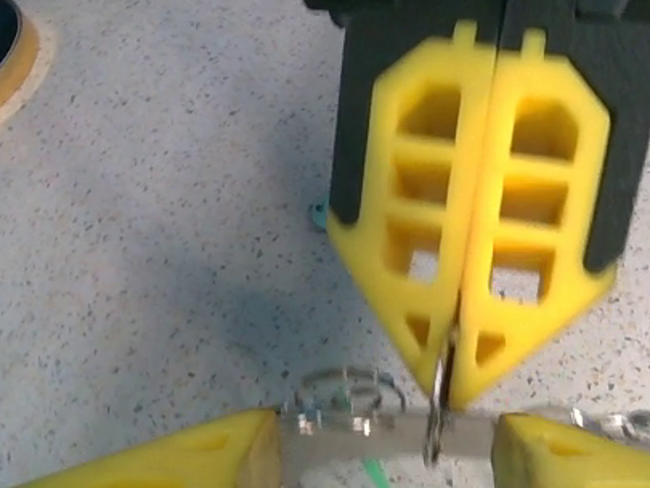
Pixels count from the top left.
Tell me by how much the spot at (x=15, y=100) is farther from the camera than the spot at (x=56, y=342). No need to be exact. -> about 0.12 m
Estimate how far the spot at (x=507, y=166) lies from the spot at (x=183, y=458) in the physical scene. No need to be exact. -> about 0.06 m
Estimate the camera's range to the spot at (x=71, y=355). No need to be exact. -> about 0.34 m
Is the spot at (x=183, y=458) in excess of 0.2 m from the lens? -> no
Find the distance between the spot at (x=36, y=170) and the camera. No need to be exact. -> about 0.42 m
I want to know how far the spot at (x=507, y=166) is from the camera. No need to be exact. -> about 0.10 m
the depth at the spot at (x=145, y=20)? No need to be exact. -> about 0.48 m
